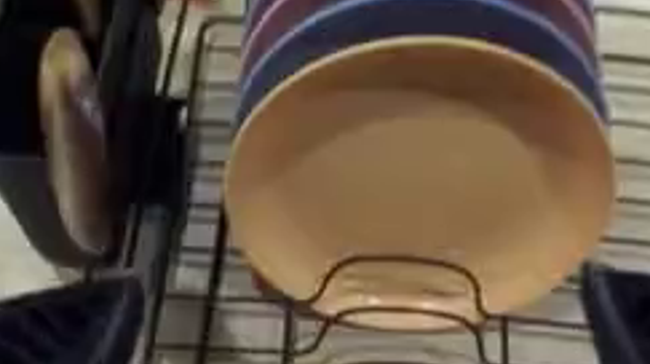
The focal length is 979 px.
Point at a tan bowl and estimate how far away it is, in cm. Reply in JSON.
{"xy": [416, 180], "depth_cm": 45.6}
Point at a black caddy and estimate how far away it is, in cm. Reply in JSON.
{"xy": [11, 76], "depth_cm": 43.9}
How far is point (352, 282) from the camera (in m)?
0.489
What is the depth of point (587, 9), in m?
0.452
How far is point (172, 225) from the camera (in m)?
0.518
